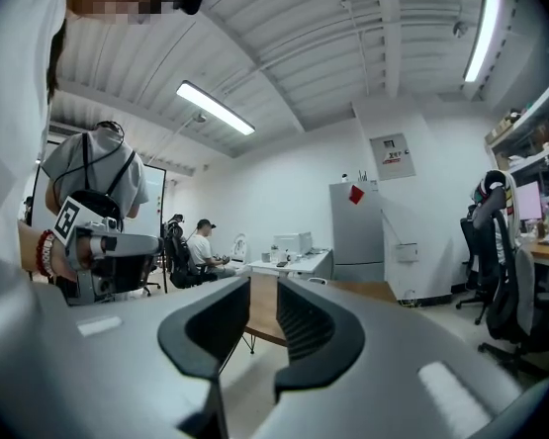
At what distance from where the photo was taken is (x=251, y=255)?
9.175 feet

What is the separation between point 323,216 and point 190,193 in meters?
4.033

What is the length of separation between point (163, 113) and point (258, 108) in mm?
1610

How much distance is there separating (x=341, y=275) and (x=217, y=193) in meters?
3.189

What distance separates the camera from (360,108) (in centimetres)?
171.3

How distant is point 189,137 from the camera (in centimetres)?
227.2

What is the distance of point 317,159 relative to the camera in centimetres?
227.1

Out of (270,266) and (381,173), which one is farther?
(381,173)

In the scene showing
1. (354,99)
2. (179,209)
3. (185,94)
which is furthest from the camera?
(179,209)

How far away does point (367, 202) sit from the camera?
1.406 m

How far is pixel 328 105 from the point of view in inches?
76.60

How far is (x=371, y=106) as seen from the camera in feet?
5.329

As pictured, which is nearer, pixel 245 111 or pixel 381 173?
pixel 381 173

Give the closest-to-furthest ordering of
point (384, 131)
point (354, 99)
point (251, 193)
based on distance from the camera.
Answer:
point (384, 131) → point (354, 99) → point (251, 193)

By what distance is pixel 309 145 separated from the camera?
2351mm

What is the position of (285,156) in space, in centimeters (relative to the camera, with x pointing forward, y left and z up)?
(257.9, -21.2, 114.7)

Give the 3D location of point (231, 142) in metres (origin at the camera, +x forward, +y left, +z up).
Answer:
(2.926, 0.924, 1.684)

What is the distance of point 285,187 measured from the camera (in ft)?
8.327

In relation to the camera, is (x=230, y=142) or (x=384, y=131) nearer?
(x=384, y=131)

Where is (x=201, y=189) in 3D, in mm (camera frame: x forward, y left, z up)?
(3915, 2104, 849)

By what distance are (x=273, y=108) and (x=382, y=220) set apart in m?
2.201

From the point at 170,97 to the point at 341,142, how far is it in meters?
2.713

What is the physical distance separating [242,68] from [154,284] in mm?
3681
